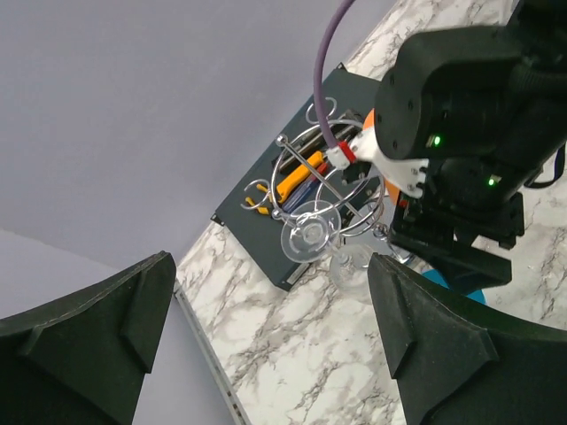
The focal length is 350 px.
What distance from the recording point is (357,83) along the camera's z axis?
739 mm

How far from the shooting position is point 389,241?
0.29 metres

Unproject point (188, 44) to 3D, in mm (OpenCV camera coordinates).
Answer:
(-192, -336, 672)

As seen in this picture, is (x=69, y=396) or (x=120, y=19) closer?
(x=69, y=396)

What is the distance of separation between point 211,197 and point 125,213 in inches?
7.88

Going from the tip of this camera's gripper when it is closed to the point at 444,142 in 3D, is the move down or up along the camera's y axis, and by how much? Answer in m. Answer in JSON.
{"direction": "up", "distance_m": 0.061}

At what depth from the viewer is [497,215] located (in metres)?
0.27

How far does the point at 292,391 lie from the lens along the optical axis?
0.56 metres

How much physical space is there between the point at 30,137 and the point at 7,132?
0.105 feet

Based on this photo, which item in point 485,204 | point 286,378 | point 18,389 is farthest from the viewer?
point 286,378

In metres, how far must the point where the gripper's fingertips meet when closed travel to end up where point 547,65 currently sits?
0.17

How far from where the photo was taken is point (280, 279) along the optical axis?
0.63 metres

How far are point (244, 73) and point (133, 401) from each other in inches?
29.49

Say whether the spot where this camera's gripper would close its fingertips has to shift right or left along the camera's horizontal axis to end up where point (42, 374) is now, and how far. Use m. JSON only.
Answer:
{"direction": "left", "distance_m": 0.041}

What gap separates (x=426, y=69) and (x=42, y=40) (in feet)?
2.10

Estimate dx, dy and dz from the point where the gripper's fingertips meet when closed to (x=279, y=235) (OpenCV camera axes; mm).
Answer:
(-7, 18, 523)

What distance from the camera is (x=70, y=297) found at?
0.09m

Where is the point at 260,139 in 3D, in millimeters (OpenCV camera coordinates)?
(-63, -191, 857)

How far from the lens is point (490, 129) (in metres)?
0.20

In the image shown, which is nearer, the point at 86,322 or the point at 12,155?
the point at 86,322

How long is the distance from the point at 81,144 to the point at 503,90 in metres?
0.70

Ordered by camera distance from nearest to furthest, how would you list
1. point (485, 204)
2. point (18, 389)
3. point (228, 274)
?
1. point (18, 389)
2. point (485, 204)
3. point (228, 274)

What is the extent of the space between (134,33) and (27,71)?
18.4cm

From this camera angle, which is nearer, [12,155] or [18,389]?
[18,389]

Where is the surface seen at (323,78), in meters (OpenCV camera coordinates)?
(0.093, -0.345, 0.860)

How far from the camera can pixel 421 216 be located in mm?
284

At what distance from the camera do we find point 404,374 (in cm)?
10.6
